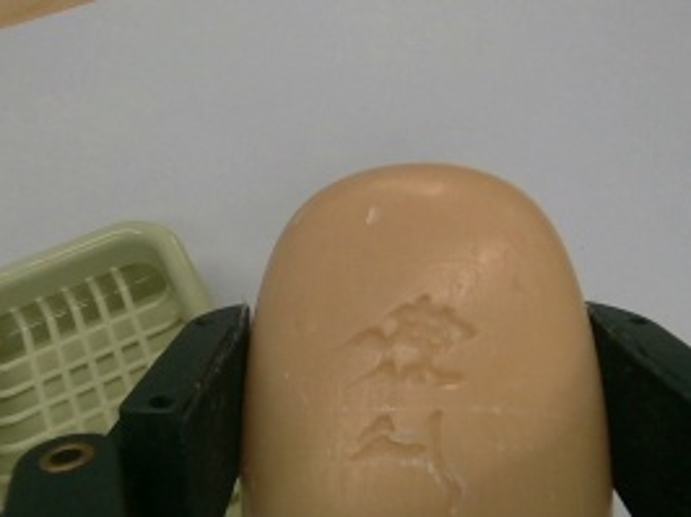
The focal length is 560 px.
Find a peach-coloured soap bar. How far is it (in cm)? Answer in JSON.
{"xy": [427, 461], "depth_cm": 6.8}
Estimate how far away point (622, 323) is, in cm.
8.7
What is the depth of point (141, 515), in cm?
6.9
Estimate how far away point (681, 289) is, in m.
0.21
